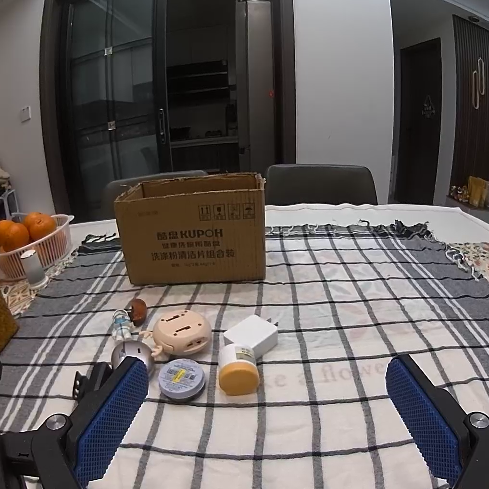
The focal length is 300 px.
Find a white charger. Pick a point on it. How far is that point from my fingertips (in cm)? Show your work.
Where the fingertips would meet: pixel (268, 355), depth ≈ 12.9 cm
White charger: pixel (255, 332), depth ≈ 33.9 cm
Ahead = object depth - fingertip depth = 33.9 - 12.9 = 21.0 cm
Right of the fingertips ≈ -1.4 cm
Down from the fingertips ≈ 3.1 cm
Distance = sqrt(ahead^2 + right^2 + down^2) = sqrt(21.0^2 + (-1.4)^2 + 3.1^2) = 21.3 cm
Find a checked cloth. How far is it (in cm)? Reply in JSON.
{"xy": [305, 471], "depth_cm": 20.8}
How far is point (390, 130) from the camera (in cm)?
149.1
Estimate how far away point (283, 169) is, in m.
0.89
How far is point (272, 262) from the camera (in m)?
0.54
